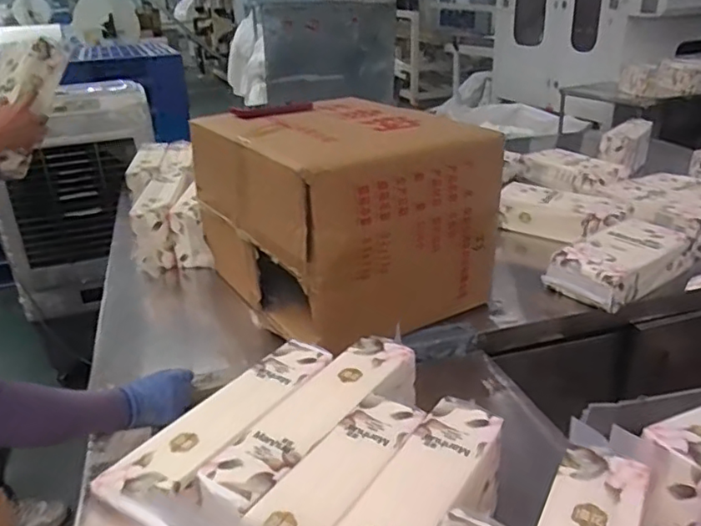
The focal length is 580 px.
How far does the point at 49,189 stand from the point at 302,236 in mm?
1480

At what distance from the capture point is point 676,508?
2.013 feet

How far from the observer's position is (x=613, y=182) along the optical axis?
1649 millimetres

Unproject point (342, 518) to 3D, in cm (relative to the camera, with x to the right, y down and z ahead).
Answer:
(-0.8, 25.7, 57.8)

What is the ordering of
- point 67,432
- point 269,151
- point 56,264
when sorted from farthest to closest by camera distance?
point 56,264 > point 269,151 > point 67,432

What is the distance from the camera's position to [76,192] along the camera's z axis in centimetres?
203.6

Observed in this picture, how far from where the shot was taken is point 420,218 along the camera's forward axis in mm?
996

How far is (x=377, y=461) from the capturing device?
0.649 meters

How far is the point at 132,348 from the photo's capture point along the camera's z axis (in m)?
1.415

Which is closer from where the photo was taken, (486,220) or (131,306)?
(486,220)

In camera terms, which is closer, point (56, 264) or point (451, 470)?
point (451, 470)

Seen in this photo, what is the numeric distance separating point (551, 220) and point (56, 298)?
5.671ft

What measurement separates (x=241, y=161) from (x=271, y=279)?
26.4 centimetres

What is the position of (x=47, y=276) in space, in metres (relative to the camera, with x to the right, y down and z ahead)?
(-1.100, 0.050, 2.086)

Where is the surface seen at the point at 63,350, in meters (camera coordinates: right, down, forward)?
(-1.090, 0.332, 2.188)

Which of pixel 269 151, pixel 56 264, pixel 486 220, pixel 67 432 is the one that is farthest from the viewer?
pixel 56 264

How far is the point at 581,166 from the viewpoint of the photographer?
5.720 feet

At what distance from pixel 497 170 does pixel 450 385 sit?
40.4 cm

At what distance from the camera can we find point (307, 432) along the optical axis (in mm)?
691

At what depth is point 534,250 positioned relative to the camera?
1.572 m

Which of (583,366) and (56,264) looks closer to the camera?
(583,366)

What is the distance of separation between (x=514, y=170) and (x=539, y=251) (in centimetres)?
44.2

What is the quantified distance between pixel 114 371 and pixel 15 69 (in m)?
0.752
